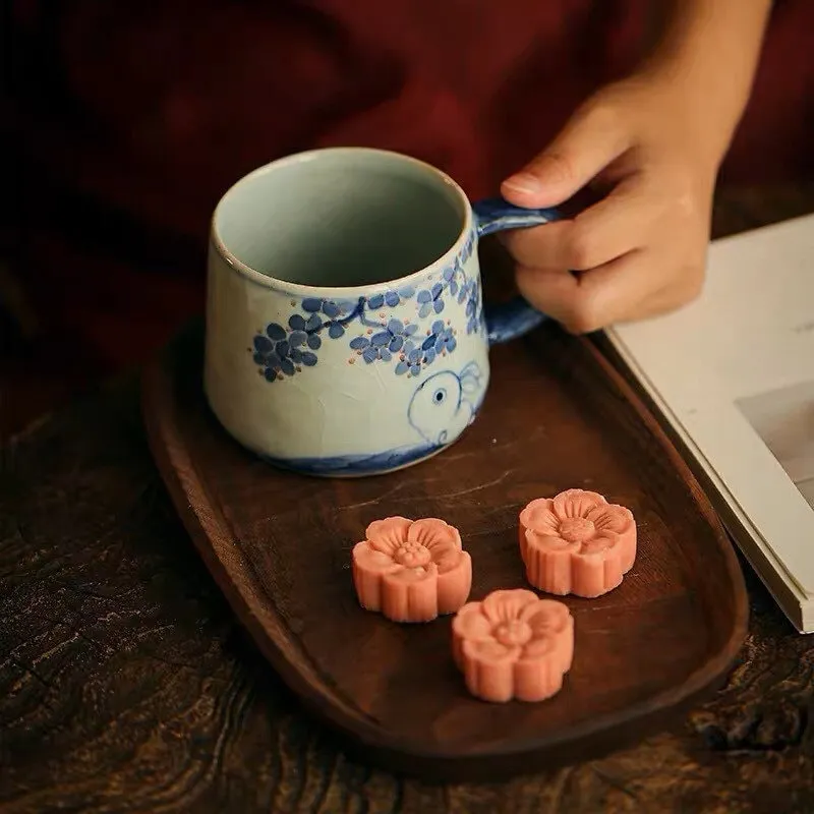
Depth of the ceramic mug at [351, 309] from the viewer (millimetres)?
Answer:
609
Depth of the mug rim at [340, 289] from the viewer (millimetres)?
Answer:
606
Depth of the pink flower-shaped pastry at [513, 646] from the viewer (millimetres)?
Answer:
577
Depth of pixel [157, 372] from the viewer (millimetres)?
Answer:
705
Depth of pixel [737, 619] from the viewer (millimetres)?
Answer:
593
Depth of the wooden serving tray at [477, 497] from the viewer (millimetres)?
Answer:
653
